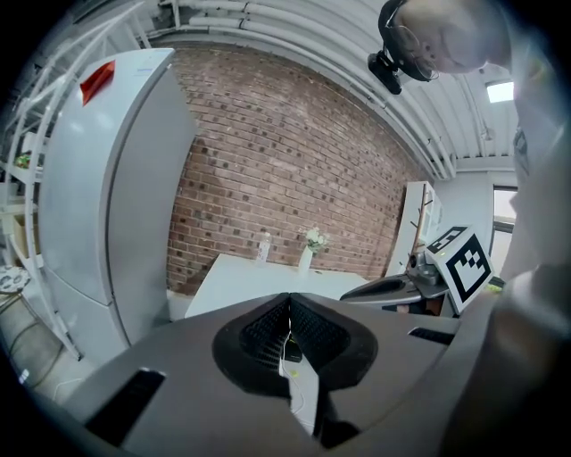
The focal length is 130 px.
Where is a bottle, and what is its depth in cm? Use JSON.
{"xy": [266, 238], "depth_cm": 80.9}
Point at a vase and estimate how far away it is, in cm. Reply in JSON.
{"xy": [306, 257], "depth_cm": 87.0}
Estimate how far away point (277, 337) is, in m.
0.08
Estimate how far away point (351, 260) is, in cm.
121.6
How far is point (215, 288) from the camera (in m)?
0.48
